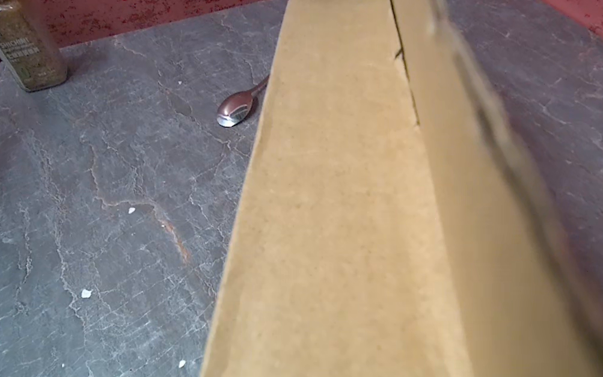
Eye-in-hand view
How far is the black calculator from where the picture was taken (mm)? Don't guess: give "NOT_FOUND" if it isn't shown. NOT_FOUND
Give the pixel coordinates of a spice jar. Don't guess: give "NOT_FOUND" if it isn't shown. x=17, y=32
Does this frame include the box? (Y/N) Y
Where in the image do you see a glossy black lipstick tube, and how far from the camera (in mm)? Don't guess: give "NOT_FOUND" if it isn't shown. NOT_FOUND
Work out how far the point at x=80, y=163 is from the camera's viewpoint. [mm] About 423 mm from the camera.
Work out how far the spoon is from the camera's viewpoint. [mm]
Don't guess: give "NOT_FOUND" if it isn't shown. Roughly 450 mm from the viewpoint.
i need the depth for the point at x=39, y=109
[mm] Close to 498 mm.
